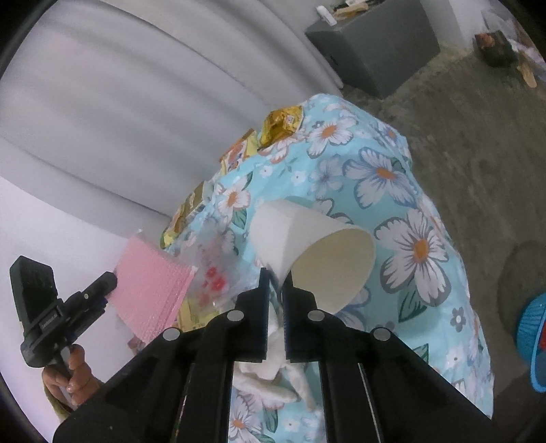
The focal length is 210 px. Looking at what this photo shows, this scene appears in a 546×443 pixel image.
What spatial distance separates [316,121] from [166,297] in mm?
246

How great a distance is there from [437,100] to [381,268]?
868 mm

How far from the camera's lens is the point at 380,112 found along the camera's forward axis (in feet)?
2.398

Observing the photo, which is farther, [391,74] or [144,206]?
[144,206]

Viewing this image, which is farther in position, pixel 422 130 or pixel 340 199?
pixel 422 130

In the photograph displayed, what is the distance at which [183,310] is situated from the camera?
209mm

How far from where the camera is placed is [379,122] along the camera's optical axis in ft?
0.971

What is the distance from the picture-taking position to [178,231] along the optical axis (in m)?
0.398

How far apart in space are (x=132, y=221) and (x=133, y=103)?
688 millimetres

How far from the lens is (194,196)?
1.234ft

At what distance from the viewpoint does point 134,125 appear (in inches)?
28.09

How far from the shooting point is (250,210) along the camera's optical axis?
0.242 m

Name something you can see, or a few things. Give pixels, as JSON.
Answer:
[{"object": "white paper cup", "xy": [307, 245]}]

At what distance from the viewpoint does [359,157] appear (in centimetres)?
17.7

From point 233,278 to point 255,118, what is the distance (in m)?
0.868

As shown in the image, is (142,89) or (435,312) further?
(142,89)

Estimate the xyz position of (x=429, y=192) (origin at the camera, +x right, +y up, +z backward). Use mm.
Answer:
(461, 100, -521)

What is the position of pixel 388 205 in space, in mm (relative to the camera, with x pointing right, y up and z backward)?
(84, 15, -145)
